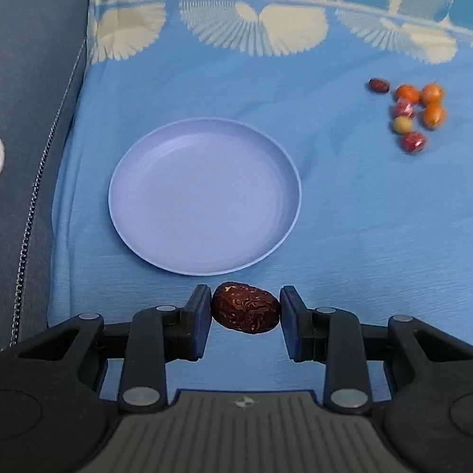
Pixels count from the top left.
Suppose a fan blew on the blue cloth near (377,214) from the side that faces away from the centre of the picture. Which way would it get pushed, right or left?
left
Does the left side of the frame lie nearer to the blue cloth near (377,214) than the right side does?
no
